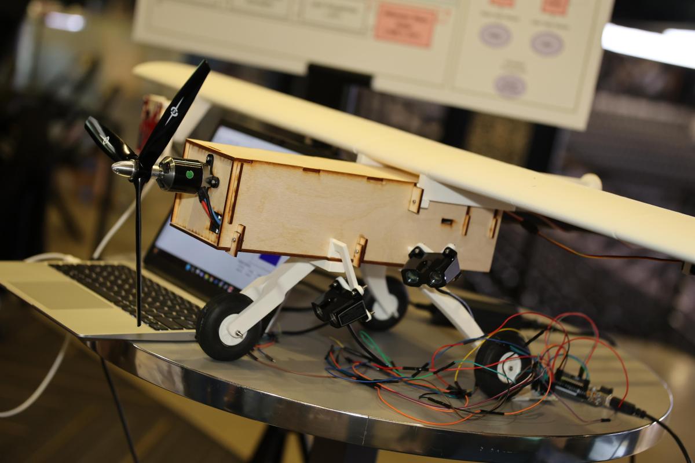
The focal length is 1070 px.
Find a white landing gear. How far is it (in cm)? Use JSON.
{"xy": [271, 289], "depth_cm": 95.1}
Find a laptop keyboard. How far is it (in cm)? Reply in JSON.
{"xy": [124, 294], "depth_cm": 105.0}
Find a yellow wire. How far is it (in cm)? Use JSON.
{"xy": [479, 345], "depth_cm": 101.1}
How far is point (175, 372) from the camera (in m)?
0.91
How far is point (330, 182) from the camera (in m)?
0.92
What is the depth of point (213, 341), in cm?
93.1
